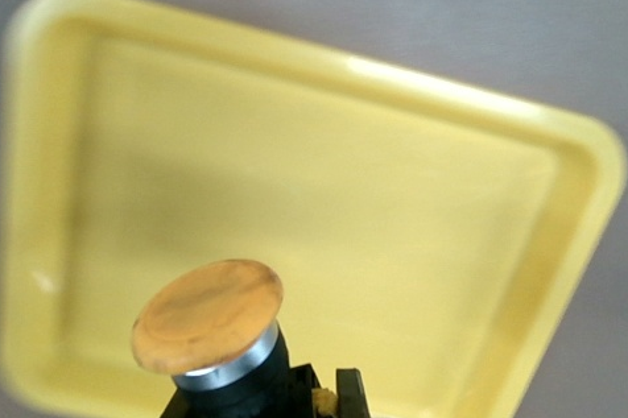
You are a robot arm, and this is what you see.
<question>For my lab report, what is the width of the dark-bodied orange-capped button at (215,310)?
[1] 37 millimetres
[2] 24 millimetres</question>
<answer>[1] 37 millimetres</answer>
<question>i need the depth for the dark-bodied orange-capped button at (215,310)
[1] 119 millimetres
[2] 245 millimetres
[3] 171 millimetres
[4] 83 millimetres</question>
<answer>[1] 119 millimetres</answer>
